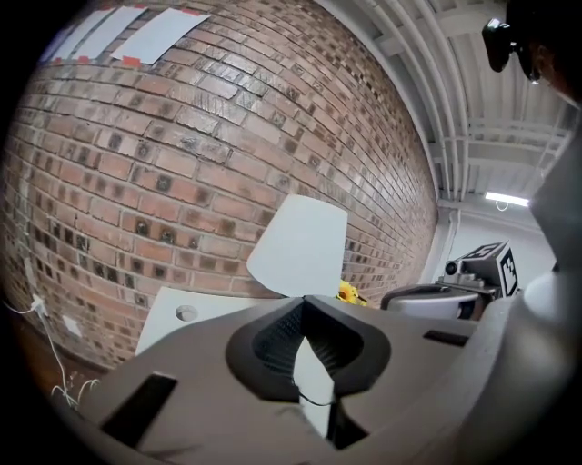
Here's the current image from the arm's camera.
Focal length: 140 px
**Depth of the spot at pixel (429, 228) from the viewer?**
192.2 centimetres

**Is the spot at pixel (387, 140) nearer the camera than the spot at pixel (333, 285) is? Yes or no?**
no

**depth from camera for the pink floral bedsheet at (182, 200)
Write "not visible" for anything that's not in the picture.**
not visible

**Locate a lamp with one point. Write "not visible" for anything that's not in the picture.**
(300, 246)

